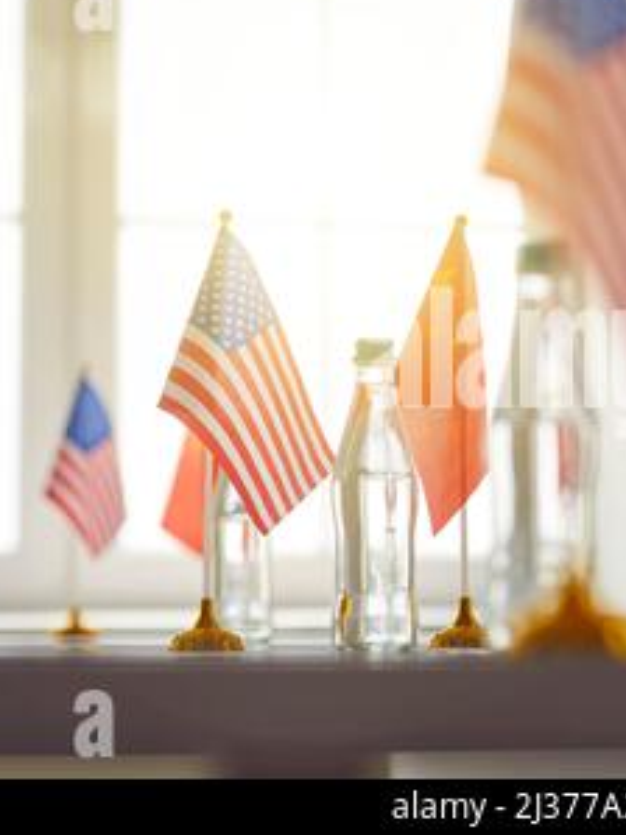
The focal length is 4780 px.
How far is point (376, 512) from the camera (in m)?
5.05
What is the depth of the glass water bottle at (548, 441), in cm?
368.2
